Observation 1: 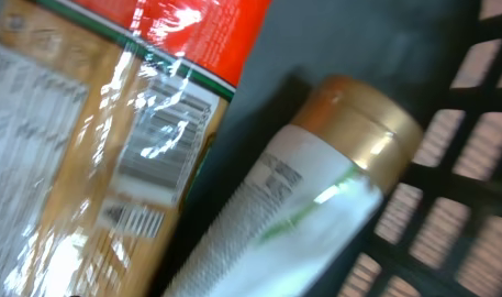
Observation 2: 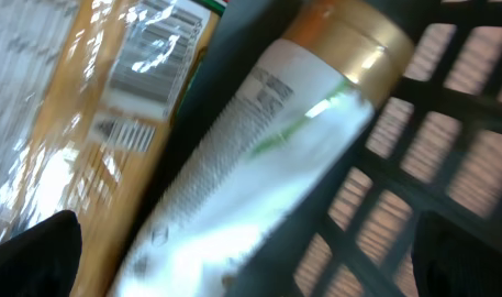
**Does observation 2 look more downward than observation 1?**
yes

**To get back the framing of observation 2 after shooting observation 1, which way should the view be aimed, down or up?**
down

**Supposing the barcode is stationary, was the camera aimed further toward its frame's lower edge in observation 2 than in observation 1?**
yes

